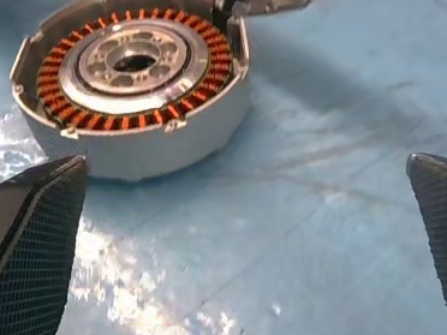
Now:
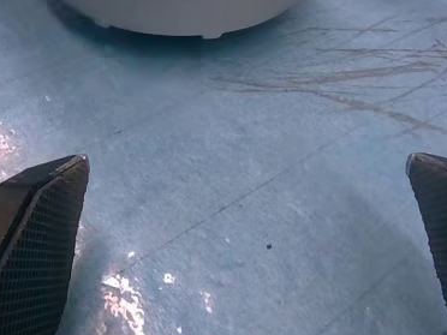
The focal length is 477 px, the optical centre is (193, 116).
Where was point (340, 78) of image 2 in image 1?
[305, 161]
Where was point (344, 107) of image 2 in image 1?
[308, 190]
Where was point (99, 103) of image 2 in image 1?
[104, 212]
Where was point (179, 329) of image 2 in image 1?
out of view
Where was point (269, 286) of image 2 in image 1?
out of view
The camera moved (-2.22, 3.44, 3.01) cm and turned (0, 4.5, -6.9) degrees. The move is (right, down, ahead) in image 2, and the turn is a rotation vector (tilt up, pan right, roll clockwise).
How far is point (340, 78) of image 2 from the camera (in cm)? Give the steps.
In image 1: (305, 161)
Lens distortion: small
With the camera's turn undone = (305, 161) rotated by (0, -4.5, 6.9) degrees = (260, 171)
Shift in y = 171 - 78 = 93 px
Pixels from centre = 171 - 116 = 55 px
Depth = (focal length * move down - pixels from centre * move ahead) / shift = (477 * 3.44 - 55 * 3.01) / 93 = (1640.88 - 165.55) / 93 = 1475.33 / 93 = 15.9 cm
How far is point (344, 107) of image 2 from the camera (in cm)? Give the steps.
In image 1: (308, 190)
Lens distortion: small
With the camera's turn undone = (308, 190) rotated by (0, -4.5, 6.9) degrees = (260, 200)
Shift in y = 200 - 107 = 93 px
Pixels from centre = 200 - 116 = 84 px
Depth = (focal length * move down - pixels from centre * move ahead) / shift = (477 * 3.44 - 84 * 3.01) / 93 = (1640.88 - 252.84) / 93 = 1388.04 / 93 = 14.9 cm
